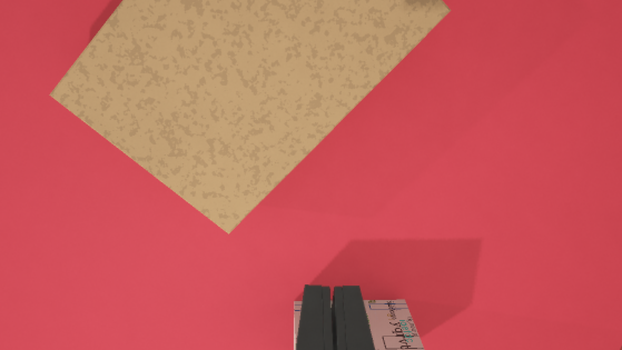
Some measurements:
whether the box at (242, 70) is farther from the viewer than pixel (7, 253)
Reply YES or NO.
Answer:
NO
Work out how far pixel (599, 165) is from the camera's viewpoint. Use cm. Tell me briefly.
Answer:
In this image, the depth of pixel (599, 165) is roughly 25.0 cm.
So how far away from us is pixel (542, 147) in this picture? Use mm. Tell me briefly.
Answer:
From where the picture was taken, pixel (542, 147) is about 245 mm away.
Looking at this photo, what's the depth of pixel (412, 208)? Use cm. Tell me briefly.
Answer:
From the lens, pixel (412, 208) is about 25.4 cm away.
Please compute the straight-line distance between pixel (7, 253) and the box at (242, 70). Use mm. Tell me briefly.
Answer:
As the crow flies, pixel (7, 253) to the box at (242, 70) is 172 mm.
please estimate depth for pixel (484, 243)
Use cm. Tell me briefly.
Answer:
The z-distance from the camera to pixel (484, 243) is 26.4 cm.
